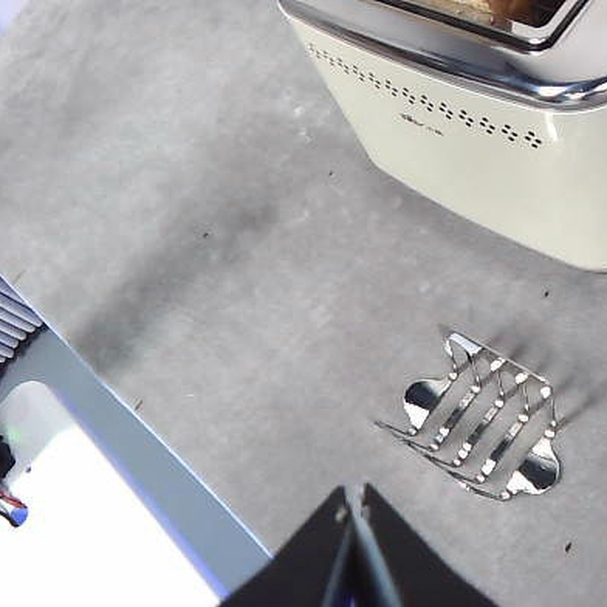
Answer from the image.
- Is the toaster located at <544, 126> leftwards compared to the claw? Reply YES or NO.
- NO
- Gripper needs to go left or right to reach the rack located at <482, 420>?
- right
- If I'm looking through this camera, how far away is the rack located at <482, 420>? Round it. Write numbers in words.
- forty-five centimetres
- would 10 centimetres of forward travel leave the gripper short of the toaster located at <544, 126>
Reply YES or NO.
- YES
- Measure how far the toaster located at <544, 126> sits above or below the gripper's centerline in the wrist view. Round it. Write numbers in words.
- up six centimetres
